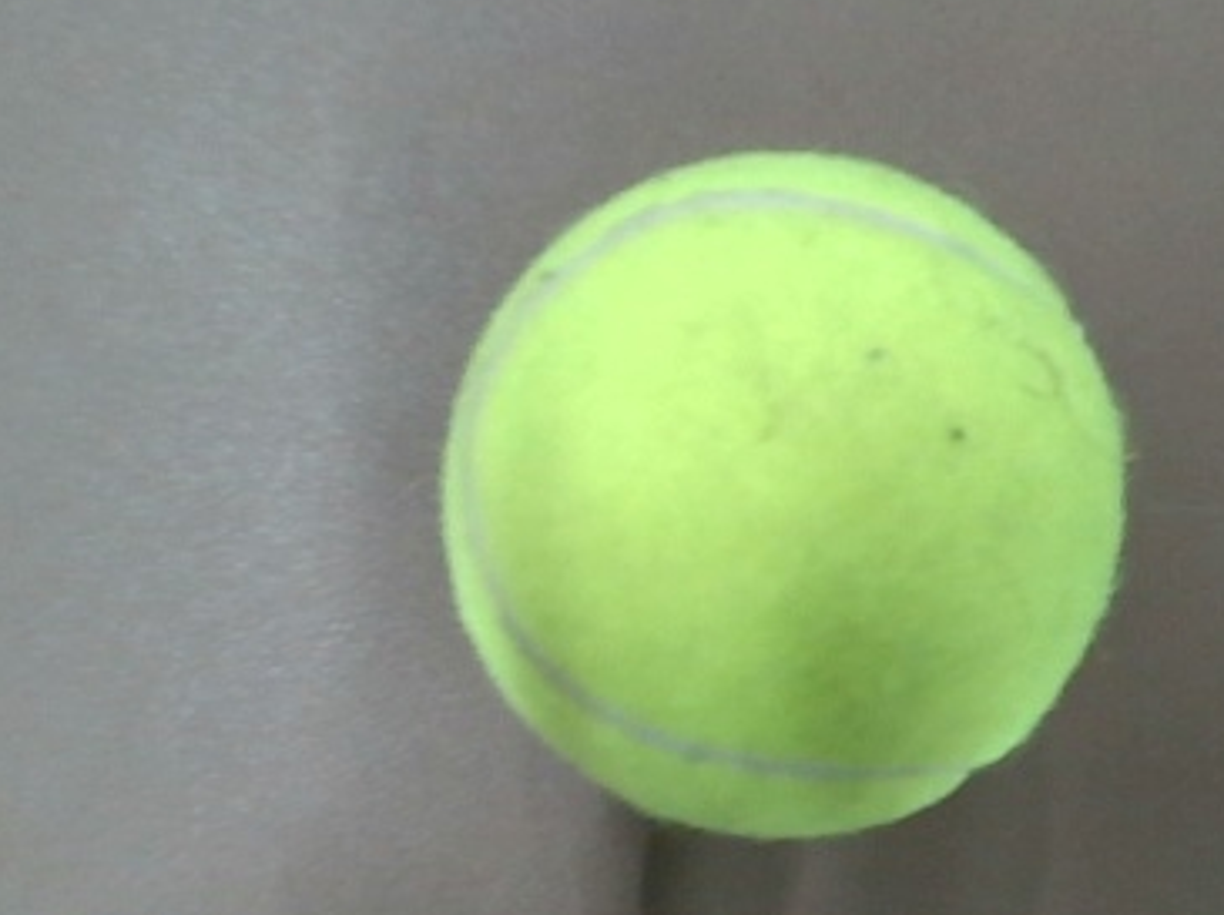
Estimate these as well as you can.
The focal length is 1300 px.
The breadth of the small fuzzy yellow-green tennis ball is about 5.9 centimeters.
